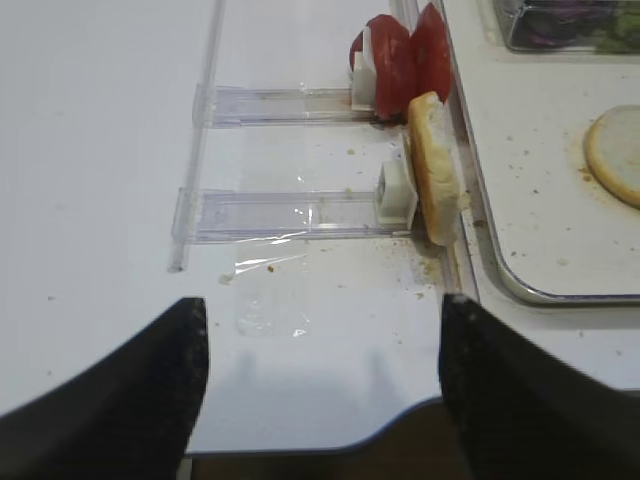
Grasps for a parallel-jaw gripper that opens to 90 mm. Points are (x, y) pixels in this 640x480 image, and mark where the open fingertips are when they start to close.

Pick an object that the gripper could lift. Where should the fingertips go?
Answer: [[370, 167], [471, 148]]

